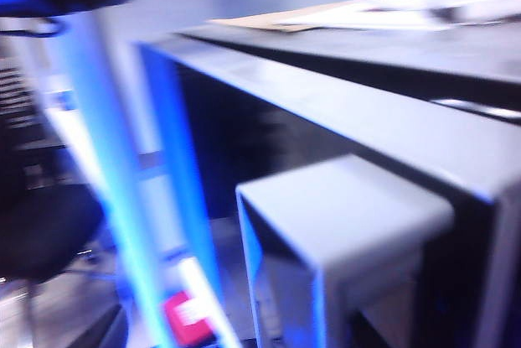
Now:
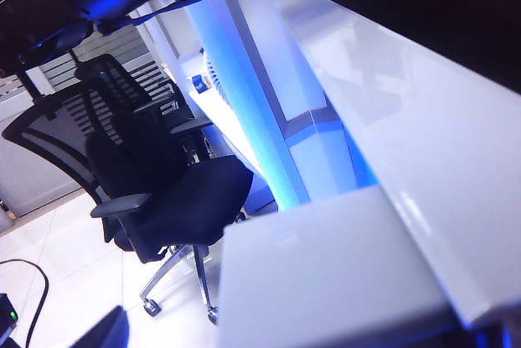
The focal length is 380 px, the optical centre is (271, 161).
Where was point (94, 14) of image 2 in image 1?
out of view
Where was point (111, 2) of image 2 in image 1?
out of view
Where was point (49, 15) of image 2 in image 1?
out of view
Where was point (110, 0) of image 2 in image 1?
out of view
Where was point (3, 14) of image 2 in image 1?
out of view
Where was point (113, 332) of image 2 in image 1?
on the gripper
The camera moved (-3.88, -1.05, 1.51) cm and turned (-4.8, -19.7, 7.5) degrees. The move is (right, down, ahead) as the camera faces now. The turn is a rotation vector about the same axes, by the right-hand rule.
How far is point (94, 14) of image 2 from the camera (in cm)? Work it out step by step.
Match in image 1: out of view, so can't triangulate
Estimated depth ≈ 28.9 cm
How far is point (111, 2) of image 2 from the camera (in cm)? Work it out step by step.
Match in image 1: out of view, so can't triangulate
Estimated depth ≈ 28.1 cm
